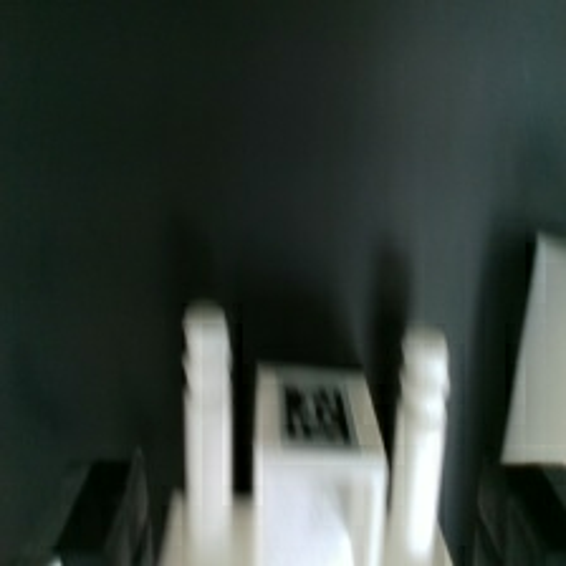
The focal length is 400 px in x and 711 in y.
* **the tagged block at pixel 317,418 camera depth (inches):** 5
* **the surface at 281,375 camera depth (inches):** 6
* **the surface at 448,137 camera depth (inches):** 5
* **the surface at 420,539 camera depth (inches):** 5
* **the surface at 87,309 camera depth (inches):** 5
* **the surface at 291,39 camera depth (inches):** 5
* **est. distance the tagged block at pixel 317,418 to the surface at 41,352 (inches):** 4
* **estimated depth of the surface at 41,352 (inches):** 6
